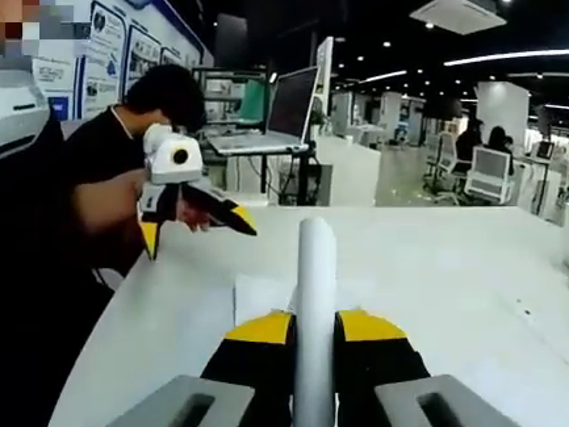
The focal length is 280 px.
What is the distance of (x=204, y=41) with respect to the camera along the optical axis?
4.704 m

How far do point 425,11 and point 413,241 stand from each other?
331.9 centimetres

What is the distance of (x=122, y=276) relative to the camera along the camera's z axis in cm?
52.9

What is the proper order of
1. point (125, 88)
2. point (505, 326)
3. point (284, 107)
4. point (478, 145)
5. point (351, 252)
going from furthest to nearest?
point (478, 145)
point (125, 88)
point (284, 107)
point (351, 252)
point (505, 326)

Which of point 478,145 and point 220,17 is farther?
point 478,145

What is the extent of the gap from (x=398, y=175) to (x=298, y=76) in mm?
4419

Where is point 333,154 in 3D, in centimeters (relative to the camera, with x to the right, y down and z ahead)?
(37.9, -46.3, 211.3)

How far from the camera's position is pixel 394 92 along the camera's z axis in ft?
15.560

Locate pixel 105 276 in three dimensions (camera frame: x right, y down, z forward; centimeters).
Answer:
(-39.0, 14.4, 50.2)

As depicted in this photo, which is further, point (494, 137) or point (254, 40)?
point (494, 137)

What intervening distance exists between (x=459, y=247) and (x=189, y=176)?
0.550m

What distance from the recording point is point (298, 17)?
68.7 centimetres

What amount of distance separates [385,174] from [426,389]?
5.148 m

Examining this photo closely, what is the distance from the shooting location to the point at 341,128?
11.978 ft

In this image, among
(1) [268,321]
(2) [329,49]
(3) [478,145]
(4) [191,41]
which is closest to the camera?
(1) [268,321]

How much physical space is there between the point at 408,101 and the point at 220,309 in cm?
547.8

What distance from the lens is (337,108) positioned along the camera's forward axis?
381.3cm

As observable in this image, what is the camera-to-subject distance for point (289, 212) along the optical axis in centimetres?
69.1

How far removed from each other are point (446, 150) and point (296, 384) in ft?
13.413

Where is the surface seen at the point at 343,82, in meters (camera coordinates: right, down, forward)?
(1.090, -2.487, 4.745)

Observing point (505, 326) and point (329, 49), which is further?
point (329, 49)

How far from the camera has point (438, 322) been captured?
309 mm

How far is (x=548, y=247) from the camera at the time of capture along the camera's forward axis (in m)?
0.472
